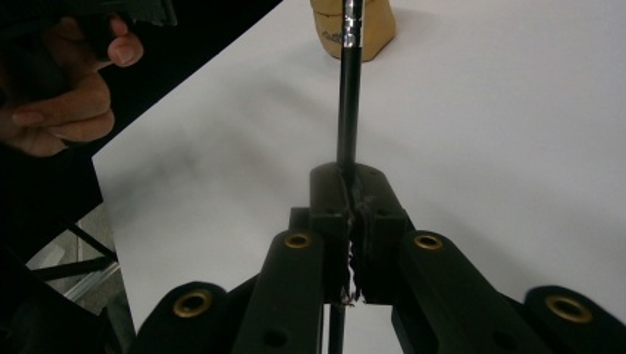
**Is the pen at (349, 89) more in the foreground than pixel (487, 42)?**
yes

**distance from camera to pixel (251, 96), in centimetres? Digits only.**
39.9

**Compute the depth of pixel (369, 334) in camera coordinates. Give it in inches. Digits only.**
7.3

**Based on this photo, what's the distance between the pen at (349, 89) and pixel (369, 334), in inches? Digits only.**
6.3

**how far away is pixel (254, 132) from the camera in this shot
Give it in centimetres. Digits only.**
35.2

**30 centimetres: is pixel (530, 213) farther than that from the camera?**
no

